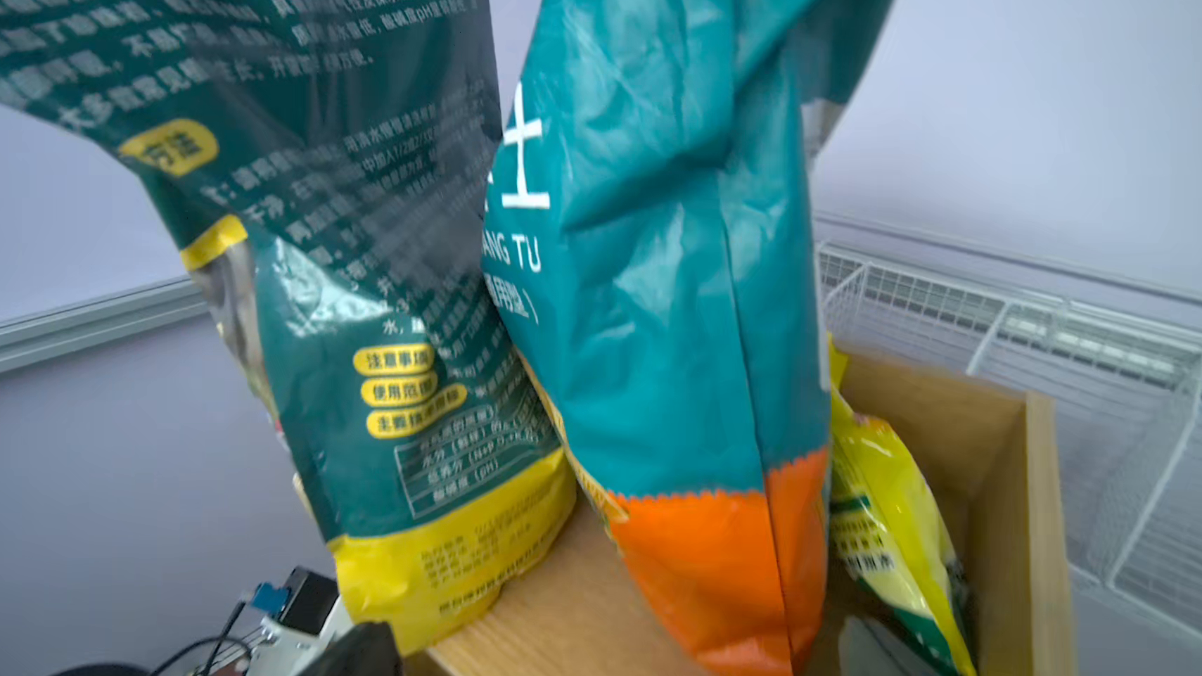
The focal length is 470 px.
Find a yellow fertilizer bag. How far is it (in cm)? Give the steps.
Position in the image: (890, 537)
Edges: (846, 567), (944, 526)
Size in the image = sqrt((944 - 846)^2 + (567 - 526)^2) = 106 px
Actual size ≈ 4.5 cm
Distance from the camera = focal length * actual size / size in the image = 470 * 4.5 / 106 = 20.0 cm
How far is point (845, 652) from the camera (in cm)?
9.3
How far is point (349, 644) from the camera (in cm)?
9.0
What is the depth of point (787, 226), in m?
0.10
